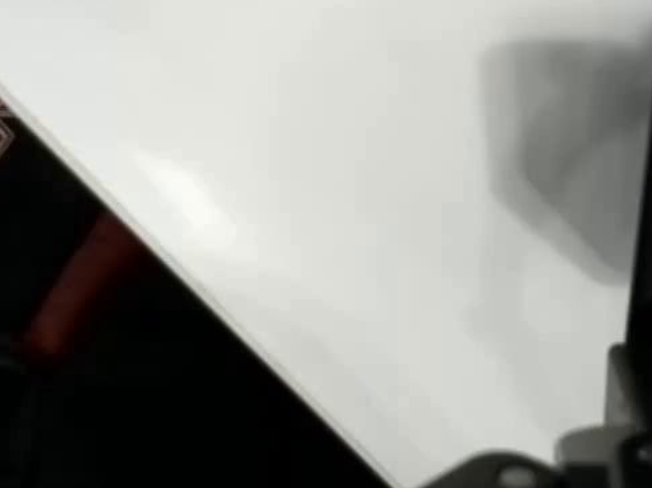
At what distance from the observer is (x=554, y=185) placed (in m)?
0.176

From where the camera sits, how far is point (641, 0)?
153 mm

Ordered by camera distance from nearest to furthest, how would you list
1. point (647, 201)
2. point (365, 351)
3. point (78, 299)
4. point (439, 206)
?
point (647, 201) → point (439, 206) → point (365, 351) → point (78, 299)

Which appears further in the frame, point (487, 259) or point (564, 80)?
point (487, 259)

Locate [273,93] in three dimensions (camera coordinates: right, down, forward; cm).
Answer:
(-0.9, -2.7, 18.2)

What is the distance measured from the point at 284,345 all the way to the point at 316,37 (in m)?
0.071

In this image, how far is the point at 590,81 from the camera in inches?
6.42

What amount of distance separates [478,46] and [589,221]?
0.127 feet

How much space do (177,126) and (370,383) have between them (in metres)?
0.067

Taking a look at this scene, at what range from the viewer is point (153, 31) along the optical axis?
18.2cm

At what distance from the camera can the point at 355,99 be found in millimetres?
178

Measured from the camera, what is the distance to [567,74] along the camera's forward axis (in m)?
0.163

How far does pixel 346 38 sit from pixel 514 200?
0.136 feet

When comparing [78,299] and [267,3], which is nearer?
[267,3]

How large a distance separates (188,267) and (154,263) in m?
0.093

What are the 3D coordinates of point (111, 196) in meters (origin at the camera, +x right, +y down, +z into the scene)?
(-0.042, -0.009, 0.205)

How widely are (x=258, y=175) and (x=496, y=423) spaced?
7.4 cm

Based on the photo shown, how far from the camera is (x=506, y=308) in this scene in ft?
0.636

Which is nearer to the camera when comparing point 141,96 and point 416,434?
point 141,96

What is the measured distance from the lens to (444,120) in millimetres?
175

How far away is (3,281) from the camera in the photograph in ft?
1.003

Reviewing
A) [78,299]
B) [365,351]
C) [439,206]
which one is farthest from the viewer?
[78,299]

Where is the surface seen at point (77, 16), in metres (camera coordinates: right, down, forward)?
(-0.043, -0.040, 0.185)
